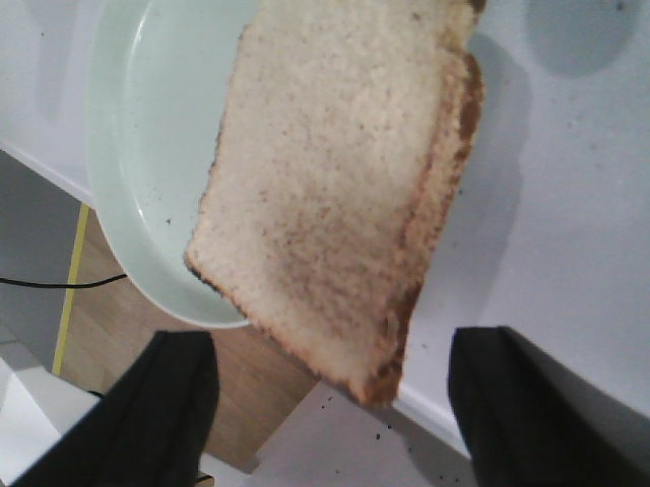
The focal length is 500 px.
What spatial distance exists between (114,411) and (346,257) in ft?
0.265

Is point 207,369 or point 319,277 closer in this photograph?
point 207,369

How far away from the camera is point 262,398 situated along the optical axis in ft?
4.313

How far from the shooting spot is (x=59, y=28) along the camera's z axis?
1.096 feet

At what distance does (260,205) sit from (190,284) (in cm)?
8.3

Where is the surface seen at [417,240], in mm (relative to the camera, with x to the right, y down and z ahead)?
(27, 3, 139)

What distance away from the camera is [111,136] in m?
0.265

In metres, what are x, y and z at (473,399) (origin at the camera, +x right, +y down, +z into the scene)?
(0.030, 0.033, 0.100)

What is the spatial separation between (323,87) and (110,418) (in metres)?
0.117

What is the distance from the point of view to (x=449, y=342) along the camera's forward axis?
175mm

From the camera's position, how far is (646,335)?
0.141m

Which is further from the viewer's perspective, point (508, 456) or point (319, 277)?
point (319, 277)

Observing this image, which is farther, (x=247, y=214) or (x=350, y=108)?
(x=247, y=214)

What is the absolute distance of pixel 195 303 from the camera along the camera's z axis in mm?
234

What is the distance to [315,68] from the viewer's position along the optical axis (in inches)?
6.55

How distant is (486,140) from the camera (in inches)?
6.54

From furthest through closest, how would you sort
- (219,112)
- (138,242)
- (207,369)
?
(138,242)
(219,112)
(207,369)

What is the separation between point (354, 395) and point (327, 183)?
0.214ft

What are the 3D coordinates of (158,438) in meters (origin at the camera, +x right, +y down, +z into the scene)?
(-0.026, 0.033, 0.081)

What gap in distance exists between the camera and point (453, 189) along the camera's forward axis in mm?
139

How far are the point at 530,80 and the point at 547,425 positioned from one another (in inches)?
4.43

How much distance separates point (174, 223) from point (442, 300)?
0.474ft

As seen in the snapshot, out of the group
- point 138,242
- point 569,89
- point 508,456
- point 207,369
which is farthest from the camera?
point 138,242
